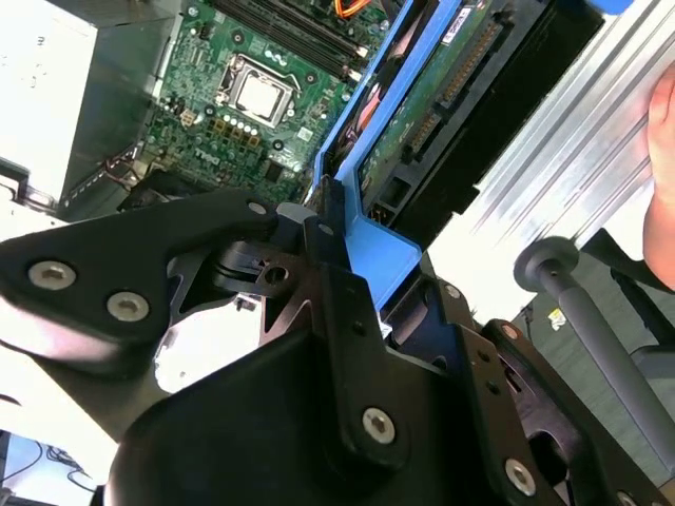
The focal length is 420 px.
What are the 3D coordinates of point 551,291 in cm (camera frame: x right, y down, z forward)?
(25.9, 5.0, 50.0)

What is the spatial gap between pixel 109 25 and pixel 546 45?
270 mm

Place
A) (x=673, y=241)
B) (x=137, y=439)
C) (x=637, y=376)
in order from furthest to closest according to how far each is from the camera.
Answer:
1. (x=673, y=241)
2. (x=637, y=376)
3. (x=137, y=439)

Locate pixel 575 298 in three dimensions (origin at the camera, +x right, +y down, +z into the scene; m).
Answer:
(0.272, 0.055, 0.472)

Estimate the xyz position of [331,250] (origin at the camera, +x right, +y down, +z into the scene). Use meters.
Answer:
(-0.001, 0.000, 0.110)

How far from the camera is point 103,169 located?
1.227ft

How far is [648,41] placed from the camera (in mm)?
404

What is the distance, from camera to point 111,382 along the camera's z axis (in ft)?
0.215

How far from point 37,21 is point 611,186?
55.3 cm

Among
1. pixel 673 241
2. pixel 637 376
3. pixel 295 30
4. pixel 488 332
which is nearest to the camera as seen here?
pixel 488 332

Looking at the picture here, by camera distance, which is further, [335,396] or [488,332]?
[488,332]

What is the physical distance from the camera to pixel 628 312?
5.668ft

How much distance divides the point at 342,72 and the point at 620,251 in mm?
738

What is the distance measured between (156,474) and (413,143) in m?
0.107

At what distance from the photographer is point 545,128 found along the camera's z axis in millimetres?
446

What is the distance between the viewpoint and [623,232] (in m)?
0.776

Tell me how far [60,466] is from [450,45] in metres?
2.386

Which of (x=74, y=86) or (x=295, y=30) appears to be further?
(x=295, y=30)

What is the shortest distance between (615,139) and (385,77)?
1.265 ft

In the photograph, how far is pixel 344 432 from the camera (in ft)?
0.201

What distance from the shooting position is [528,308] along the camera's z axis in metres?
0.578

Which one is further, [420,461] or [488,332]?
[488,332]

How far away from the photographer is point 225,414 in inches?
2.42
